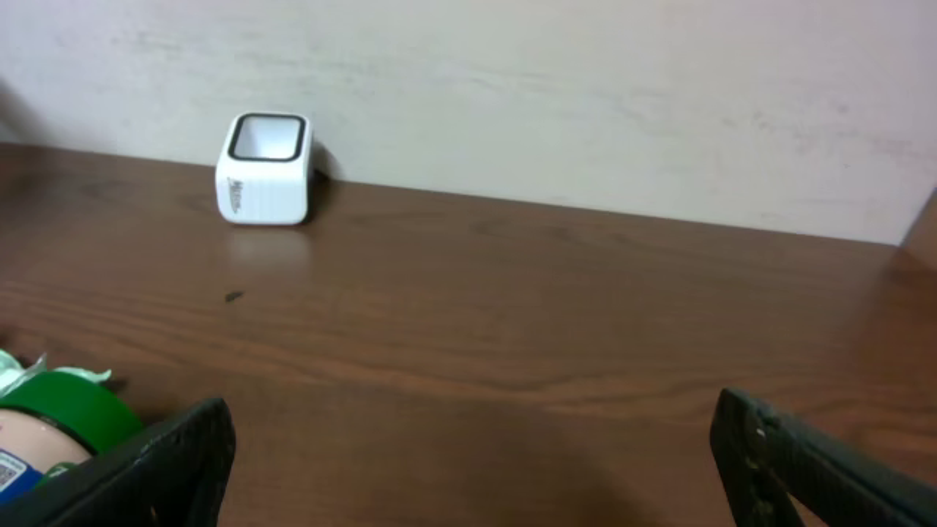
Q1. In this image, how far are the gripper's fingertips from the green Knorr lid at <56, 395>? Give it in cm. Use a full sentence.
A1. The distance separating the green Knorr lid at <56, 395> from the fingertips is 22.1 centimeters.

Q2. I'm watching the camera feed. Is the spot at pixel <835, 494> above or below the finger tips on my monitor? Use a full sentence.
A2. The spot at pixel <835, 494> appears below the finger tips in the picture.

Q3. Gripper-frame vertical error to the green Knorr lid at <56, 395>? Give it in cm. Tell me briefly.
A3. It's 7.3 centimeters down in the gripper's frame.

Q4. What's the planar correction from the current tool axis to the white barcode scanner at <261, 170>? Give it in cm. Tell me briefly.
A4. You'd move 20.3 centimeters left and 4.1 centimeters down.

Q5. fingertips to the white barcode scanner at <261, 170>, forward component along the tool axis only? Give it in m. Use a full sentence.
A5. The white barcode scanner at <261, 170> lies ahead of the gripper tips, along the gripper axis, by 0.390 meters.

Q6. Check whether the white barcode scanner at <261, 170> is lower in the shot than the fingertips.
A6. No.

